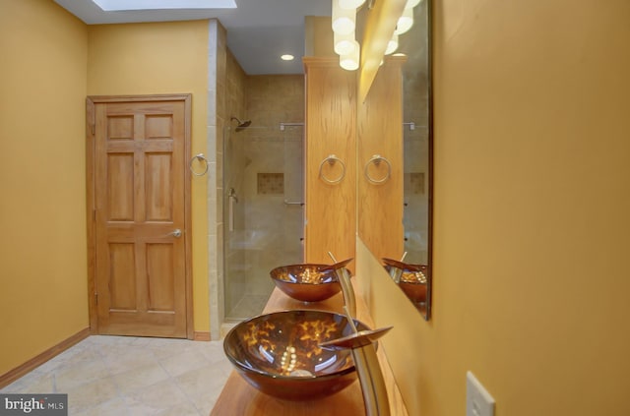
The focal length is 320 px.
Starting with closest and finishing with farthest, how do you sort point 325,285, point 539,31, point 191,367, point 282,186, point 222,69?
1. point 539,31
2. point 325,285
3. point 191,367
4. point 222,69
5. point 282,186

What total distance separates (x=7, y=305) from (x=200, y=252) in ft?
4.07

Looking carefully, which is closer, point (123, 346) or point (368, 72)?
point (368, 72)

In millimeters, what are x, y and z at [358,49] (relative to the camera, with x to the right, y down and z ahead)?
(234, -848, 1704)

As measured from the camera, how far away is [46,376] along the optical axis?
85.7 inches

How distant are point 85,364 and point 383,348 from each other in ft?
7.96

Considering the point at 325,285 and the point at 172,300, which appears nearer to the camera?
the point at 325,285

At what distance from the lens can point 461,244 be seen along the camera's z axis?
1.61ft

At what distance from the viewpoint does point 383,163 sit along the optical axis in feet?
3.75

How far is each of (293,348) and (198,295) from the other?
6.71 feet

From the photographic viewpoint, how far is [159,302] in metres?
2.76

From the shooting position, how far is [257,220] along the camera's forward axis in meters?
3.77

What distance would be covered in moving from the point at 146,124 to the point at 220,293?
1.59 metres

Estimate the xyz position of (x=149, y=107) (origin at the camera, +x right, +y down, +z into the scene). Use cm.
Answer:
(-141, -85, 270)

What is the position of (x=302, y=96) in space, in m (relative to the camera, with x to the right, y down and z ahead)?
(-0.15, -1.34, 3.84)

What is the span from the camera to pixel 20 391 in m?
2.00

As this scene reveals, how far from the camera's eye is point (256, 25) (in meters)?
2.76

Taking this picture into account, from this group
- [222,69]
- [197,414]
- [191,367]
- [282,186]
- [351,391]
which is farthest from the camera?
[282,186]

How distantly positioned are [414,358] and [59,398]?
2344mm

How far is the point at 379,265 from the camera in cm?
118

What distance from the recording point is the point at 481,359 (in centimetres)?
42

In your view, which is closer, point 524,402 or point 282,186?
point 524,402

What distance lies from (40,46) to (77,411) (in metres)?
2.47
